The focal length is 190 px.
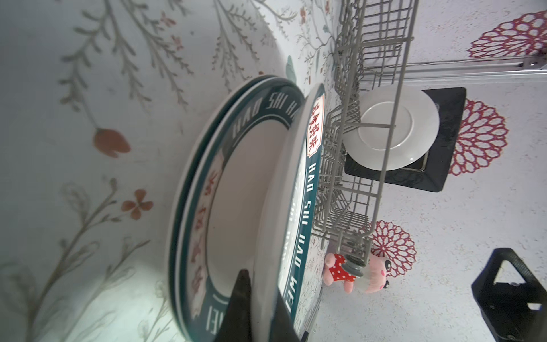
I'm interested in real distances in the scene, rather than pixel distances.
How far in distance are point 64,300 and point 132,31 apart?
0.290ft

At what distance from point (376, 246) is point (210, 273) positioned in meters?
0.69

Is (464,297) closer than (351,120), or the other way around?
(351,120)

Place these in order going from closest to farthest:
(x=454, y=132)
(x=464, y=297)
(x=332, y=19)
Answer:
1. (x=332, y=19)
2. (x=454, y=132)
3. (x=464, y=297)

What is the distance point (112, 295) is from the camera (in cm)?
7.5

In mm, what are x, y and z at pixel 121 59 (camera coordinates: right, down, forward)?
(-47, -35, 65)

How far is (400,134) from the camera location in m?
0.40

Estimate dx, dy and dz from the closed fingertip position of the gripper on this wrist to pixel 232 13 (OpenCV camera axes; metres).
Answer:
(-0.015, -0.129, 0.007)

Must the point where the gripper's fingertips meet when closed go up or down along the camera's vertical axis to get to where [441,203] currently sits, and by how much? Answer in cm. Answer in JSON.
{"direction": "down", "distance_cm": 4.1}

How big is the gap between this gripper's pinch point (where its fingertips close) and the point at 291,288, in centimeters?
9.9

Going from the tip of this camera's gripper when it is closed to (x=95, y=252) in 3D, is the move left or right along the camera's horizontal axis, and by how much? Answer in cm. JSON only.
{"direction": "left", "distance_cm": 5.9}

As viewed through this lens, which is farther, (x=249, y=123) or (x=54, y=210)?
(x=249, y=123)

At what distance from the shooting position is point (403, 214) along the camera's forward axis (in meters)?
0.60

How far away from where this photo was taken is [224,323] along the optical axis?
0.06 metres

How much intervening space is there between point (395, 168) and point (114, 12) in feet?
1.57

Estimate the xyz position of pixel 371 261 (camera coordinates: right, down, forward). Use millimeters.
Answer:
(338, 260, 578)

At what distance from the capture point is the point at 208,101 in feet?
0.32

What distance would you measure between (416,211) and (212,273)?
69.4 centimetres

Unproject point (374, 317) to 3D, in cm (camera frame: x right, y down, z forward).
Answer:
(37.6, 45.5, 62.7)

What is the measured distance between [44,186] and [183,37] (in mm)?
70

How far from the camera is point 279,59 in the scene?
150 millimetres

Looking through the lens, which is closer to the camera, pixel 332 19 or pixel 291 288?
pixel 291 288

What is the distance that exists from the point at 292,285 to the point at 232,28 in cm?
19.3

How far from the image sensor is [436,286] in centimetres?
55.3

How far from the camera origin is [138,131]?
73 millimetres

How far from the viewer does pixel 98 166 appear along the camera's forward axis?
6.5cm

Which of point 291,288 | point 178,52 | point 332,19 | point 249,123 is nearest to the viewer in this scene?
point 178,52
